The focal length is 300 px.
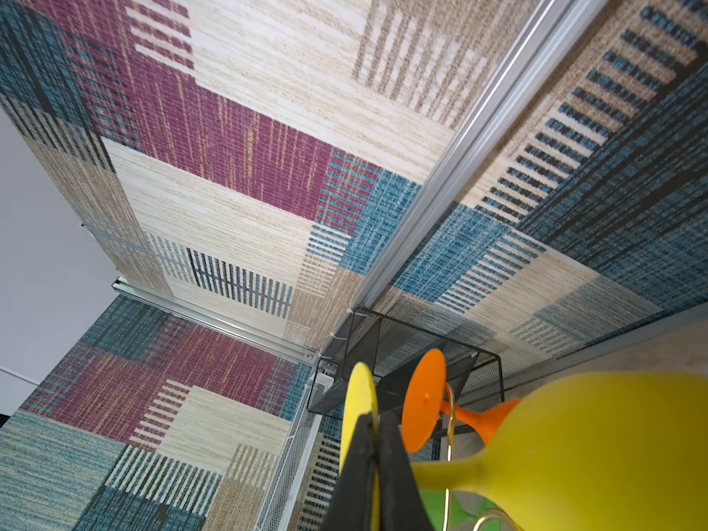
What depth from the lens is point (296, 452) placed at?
706mm

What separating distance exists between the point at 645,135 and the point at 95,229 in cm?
88.4

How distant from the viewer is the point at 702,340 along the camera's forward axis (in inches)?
13.24

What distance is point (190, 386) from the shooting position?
77.1cm

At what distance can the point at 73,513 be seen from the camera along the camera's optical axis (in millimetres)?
615

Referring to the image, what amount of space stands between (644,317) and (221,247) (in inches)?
27.70

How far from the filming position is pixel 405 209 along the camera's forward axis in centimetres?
40.2

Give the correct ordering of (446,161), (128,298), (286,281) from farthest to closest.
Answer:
(128,298), (286,281), (446,161)

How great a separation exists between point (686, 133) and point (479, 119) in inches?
7.91

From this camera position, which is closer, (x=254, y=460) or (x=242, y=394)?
(x=254, y=460)

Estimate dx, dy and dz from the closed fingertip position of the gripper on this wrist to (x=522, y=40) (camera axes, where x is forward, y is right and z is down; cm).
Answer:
(10.6, 11.3, -19.8)

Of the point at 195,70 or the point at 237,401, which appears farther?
the point at 237,401

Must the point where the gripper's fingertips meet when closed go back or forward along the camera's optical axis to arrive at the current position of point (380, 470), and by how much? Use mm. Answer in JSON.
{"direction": "back", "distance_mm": 22}

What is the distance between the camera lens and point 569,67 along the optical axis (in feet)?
0.79

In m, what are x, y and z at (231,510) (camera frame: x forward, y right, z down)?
(0.678, -0.265, 0.499)

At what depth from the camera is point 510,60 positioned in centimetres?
20.8

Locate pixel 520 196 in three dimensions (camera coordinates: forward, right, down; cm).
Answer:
(34.5, 20.1, -7.8)

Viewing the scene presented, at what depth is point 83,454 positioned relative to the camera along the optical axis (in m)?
0.66

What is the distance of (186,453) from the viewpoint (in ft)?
2.32

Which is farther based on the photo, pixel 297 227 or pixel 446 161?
pixel 297 227

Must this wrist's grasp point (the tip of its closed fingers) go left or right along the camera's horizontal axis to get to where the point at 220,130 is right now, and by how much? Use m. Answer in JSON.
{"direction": "left", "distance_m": 0.167}

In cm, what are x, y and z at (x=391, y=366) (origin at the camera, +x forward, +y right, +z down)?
(79.7, 10.4, 25.1)

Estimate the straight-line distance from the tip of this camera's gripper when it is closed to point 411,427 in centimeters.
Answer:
16.6

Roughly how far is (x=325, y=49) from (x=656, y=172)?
34.8 centimetres

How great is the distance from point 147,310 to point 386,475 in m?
0.94

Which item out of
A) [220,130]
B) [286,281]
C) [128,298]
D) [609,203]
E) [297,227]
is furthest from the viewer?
[128,298]

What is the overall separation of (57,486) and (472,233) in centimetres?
88.9
